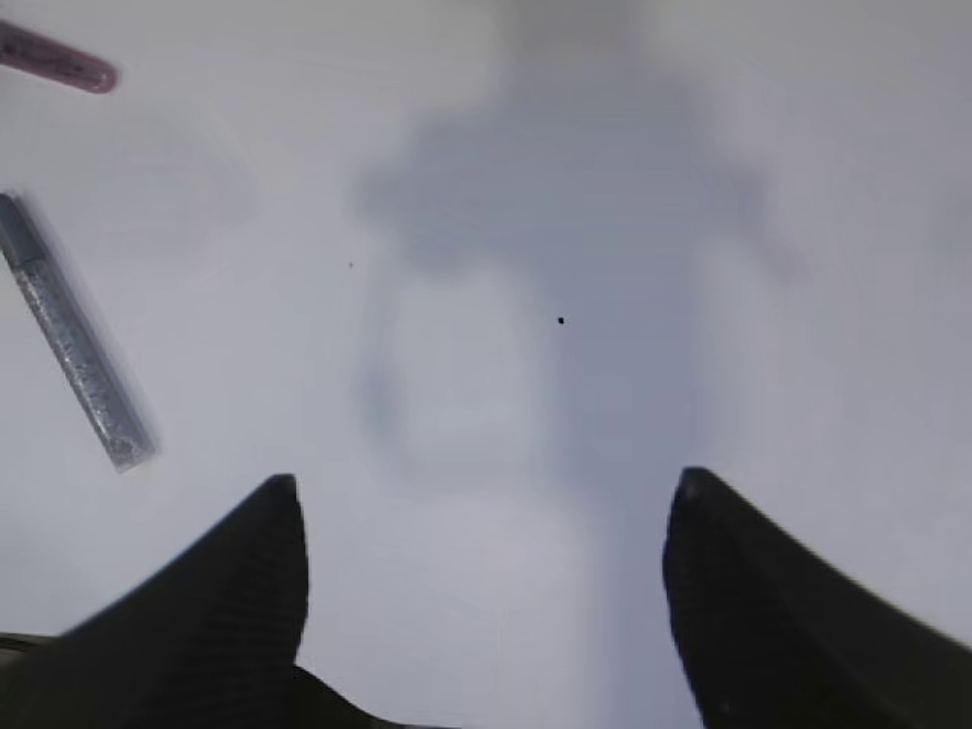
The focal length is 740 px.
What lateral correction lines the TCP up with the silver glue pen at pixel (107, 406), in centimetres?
Left 15.7 cm.
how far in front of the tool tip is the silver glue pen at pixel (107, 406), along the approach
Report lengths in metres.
Around 0.184 m.
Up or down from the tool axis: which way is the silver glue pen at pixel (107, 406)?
Down.
